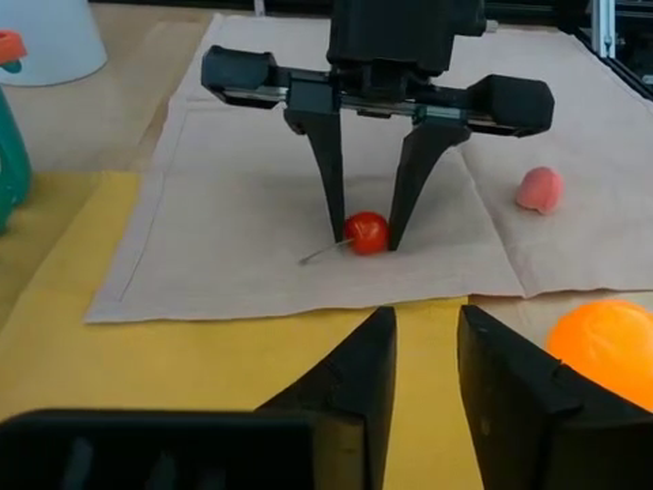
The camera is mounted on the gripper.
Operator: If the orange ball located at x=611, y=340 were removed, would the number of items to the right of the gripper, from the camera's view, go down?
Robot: yes
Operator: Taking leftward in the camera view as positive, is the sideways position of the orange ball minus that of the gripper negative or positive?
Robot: negative
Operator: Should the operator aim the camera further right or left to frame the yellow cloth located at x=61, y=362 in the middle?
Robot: left
